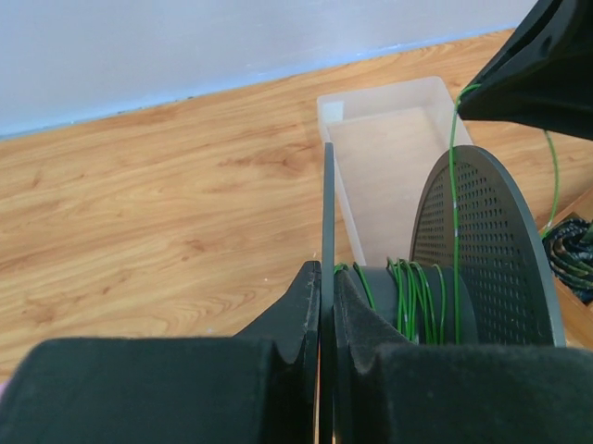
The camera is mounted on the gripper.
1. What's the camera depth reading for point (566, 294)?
39.1 cm
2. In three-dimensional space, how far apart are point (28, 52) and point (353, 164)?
42.5 cm
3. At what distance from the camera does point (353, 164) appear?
53.5 cm
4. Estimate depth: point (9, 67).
52.8 cm
